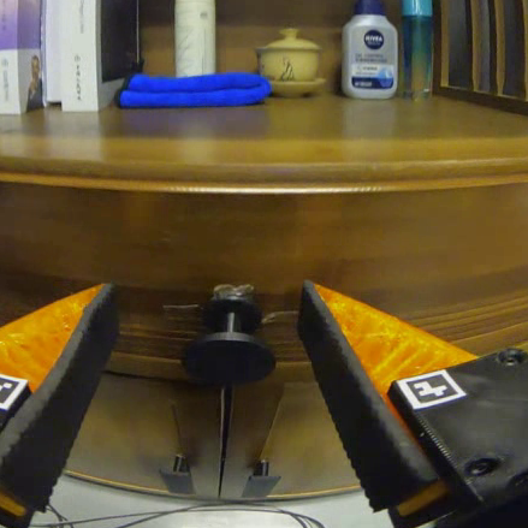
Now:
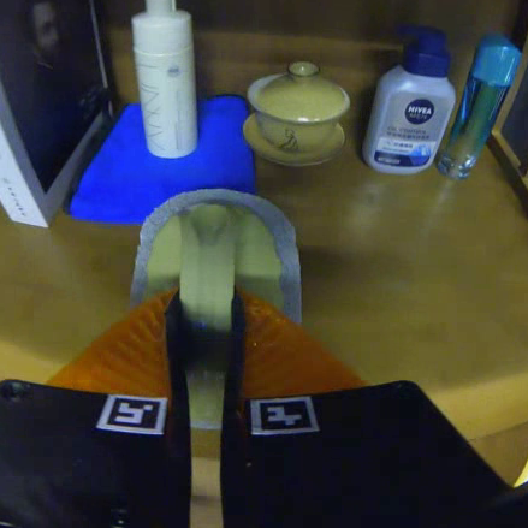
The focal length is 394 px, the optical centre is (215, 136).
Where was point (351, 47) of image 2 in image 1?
[320, 31]
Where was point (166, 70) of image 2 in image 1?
[199, 14]
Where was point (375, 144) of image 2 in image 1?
[350, 72]
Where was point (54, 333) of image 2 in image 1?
[110, 134]
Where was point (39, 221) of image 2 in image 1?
[91, 106]
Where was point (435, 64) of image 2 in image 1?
[376, 6]
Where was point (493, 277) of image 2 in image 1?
[476, 119]
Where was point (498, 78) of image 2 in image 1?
[422, 12]
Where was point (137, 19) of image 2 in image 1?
out of view
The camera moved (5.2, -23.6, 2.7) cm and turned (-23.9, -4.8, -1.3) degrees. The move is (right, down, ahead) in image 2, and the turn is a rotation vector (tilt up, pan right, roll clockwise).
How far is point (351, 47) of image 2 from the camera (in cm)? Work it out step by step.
In image 1: (320, 31)
Lens distortion: too large to triangulate
Depth ~ 33.4 cm
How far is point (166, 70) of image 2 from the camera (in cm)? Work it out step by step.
In image 1: (199, 14)
Lens distortion: too large to triangulate
Depth ~ 26.6 cm
